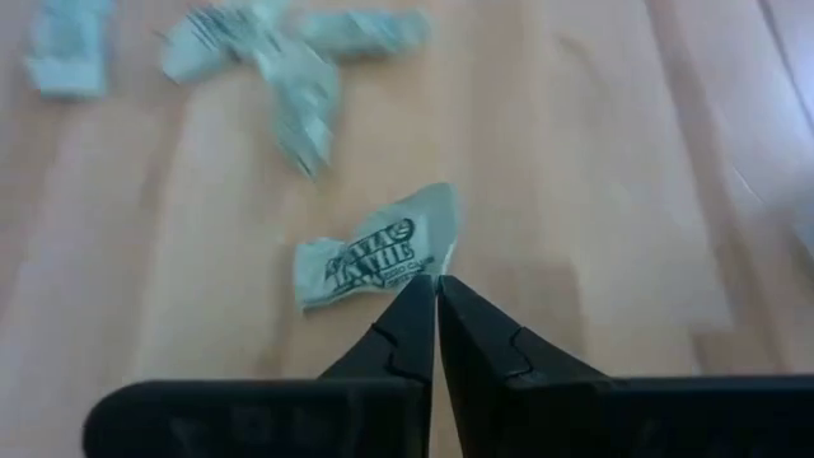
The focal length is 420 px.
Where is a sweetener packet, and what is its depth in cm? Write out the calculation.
Position in the image: (400, 247)
Edges: (295, 294), (458, 219)
Size in the image = √((458 − 295)² + (294 − 219)²) = 179 px
Actual size ≈ 5.4 cm
Depth = focal length × actual size / size in the image = 420 × 5.4 / 179 = 12.7 cm
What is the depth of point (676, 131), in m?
0.140
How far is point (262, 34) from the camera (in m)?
0.157
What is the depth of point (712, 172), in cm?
13.4
